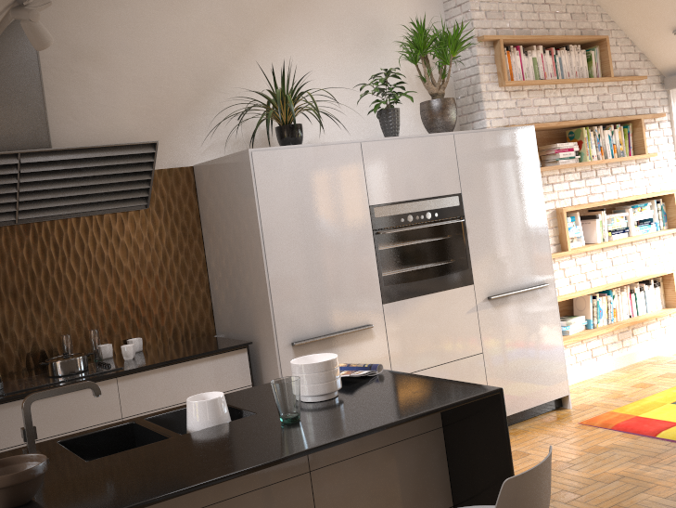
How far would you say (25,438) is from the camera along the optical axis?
9.08ft

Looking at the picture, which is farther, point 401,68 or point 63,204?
point 401,68

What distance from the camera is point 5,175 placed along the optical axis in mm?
4325

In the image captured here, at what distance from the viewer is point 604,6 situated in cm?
689

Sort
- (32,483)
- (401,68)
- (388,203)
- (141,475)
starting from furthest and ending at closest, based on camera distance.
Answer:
1. (401,68)
2. (388,203)
3. (141,475)
4. (32,483)

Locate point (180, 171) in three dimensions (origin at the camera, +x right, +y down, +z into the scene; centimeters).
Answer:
(-99, -52, 511)

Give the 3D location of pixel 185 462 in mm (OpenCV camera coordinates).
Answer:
(-459, 625, 2502)

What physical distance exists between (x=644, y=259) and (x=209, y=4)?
427cm

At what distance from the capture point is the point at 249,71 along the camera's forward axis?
5.40 m

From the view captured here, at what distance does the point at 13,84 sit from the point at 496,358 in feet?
11.1

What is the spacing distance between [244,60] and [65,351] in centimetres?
218

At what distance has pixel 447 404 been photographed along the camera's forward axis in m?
2.76

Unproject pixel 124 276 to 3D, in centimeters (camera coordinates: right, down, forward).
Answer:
(-128, 13, 491)

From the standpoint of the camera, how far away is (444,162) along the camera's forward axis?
527cm

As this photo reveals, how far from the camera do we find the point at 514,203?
220 inches

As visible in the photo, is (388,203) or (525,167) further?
(525,167)

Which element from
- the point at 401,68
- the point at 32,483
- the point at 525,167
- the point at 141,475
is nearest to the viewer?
the point at 32,483

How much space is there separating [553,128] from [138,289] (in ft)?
12.1

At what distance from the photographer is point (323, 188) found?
476cm

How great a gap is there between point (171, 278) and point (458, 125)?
2629mm

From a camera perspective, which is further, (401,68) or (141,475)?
(401,68)

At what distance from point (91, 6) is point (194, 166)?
3.72ft

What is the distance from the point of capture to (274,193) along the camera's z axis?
4.59 m
